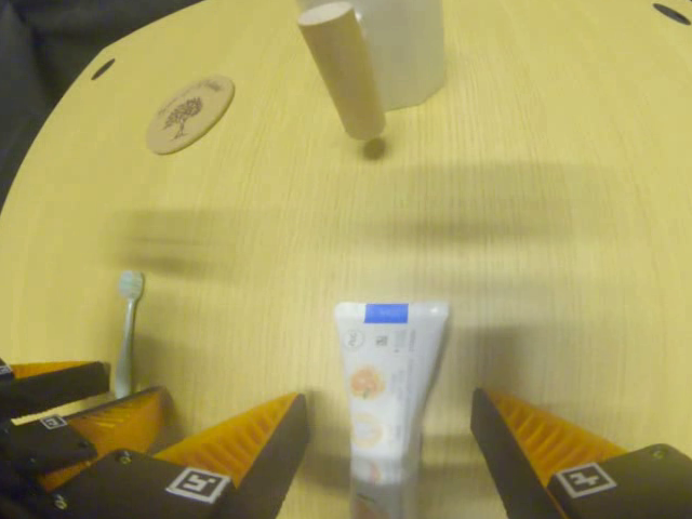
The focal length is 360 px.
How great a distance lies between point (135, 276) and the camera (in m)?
0.210

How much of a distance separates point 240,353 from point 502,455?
0.139m

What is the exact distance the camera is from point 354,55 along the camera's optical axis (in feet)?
0.374

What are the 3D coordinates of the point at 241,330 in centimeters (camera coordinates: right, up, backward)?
(-5.8, -4.3, -18.0)

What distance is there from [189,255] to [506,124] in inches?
8.30

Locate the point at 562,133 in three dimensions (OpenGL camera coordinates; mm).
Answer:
(123, 84, -160)

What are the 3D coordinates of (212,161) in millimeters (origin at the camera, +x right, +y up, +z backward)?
(-95, 76, -222)

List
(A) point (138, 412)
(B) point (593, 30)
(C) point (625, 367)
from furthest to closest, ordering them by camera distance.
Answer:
(B) point (593, 30) → (A) point (138, 412) → (C) point (625, 367)

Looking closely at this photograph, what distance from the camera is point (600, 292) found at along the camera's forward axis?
0.438ft

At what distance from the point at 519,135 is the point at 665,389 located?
0.591 feet

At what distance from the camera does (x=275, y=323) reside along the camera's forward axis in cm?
17.6

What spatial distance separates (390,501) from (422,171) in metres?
0.188

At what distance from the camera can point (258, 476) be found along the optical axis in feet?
0.296

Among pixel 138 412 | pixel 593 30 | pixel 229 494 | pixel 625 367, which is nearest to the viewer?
pixel 229 494

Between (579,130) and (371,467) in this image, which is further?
(579,130)

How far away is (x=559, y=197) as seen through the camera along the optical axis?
152mm

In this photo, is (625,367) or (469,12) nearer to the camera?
(625,367)

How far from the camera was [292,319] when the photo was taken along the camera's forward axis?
6.86 inches

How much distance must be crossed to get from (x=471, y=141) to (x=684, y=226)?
140 millimetres

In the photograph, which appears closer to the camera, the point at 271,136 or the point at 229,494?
the point at 229,494

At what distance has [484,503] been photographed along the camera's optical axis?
121mm

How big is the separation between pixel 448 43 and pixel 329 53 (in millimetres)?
154

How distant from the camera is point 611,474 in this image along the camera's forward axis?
5.3 cm
